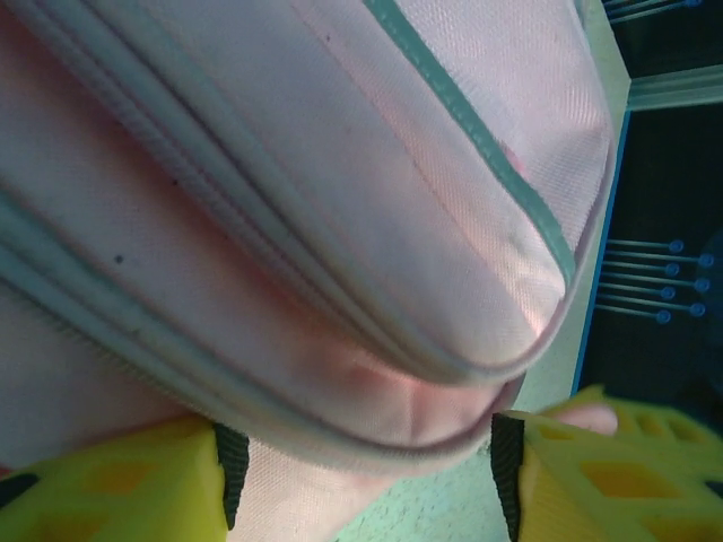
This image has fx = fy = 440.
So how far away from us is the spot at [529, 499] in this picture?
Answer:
It's about 7.2 cm away.
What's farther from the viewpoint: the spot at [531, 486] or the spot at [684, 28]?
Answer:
The spot at [684, 28] is farther.
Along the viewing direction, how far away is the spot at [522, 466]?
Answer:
Roughly 7.4 cm from the viewpoint.
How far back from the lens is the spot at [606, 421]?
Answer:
Depth: 13.5 cm.
